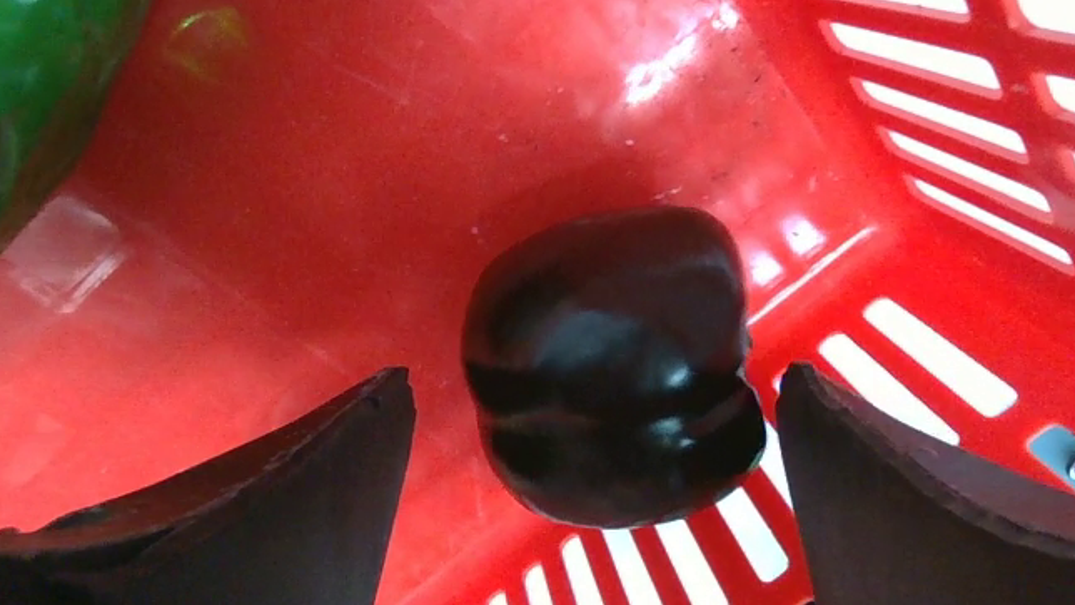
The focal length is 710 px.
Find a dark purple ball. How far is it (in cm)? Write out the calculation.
Location: (613, 363)
Endpoints: (587, 220), (634, 527)
Span in pixels = sqrt((634 - 587)^2 + (527 - 220)^2) = 311 px
True span: about 5.8 cm
Depth = focal length * true span / span in pixels = 710 * 5.8 / 311 = 13.2 cm
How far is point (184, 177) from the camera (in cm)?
13.7
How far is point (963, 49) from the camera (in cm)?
10.8
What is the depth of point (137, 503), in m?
0.079
